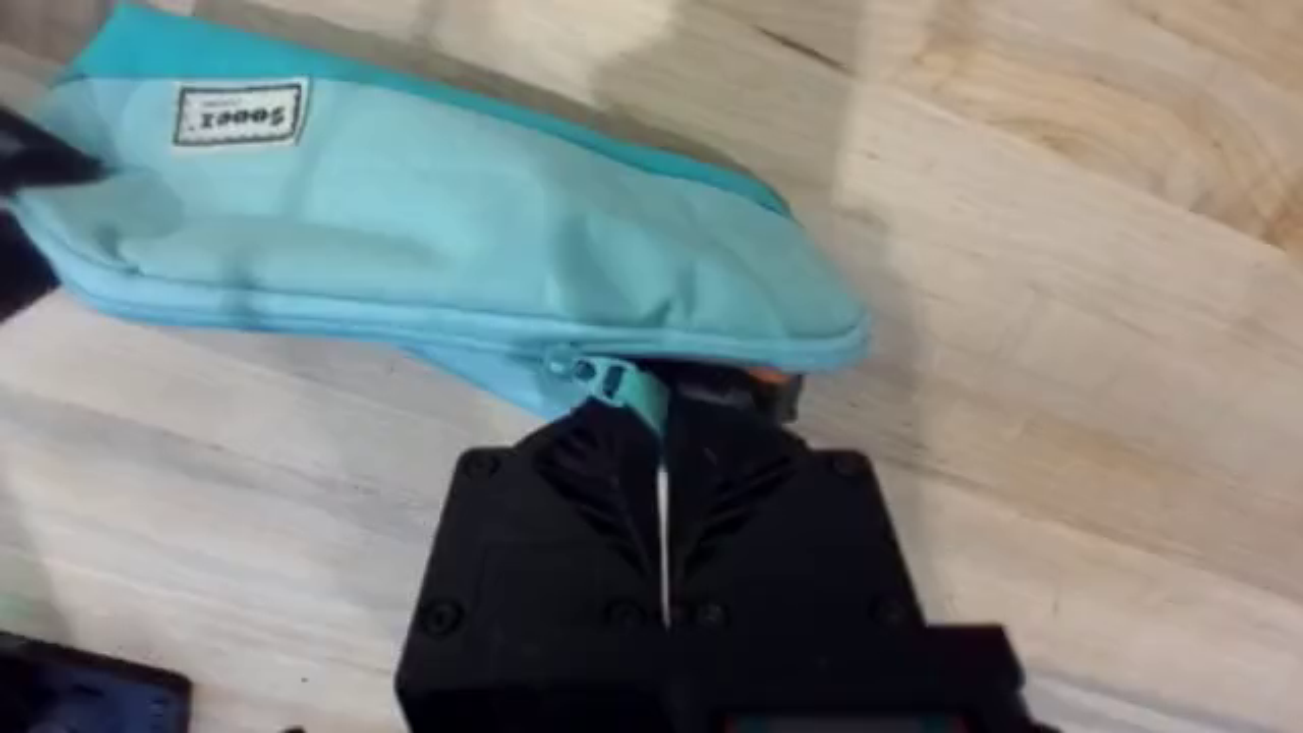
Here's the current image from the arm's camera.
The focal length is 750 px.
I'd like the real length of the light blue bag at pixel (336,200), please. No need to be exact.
About 21 centimeters.
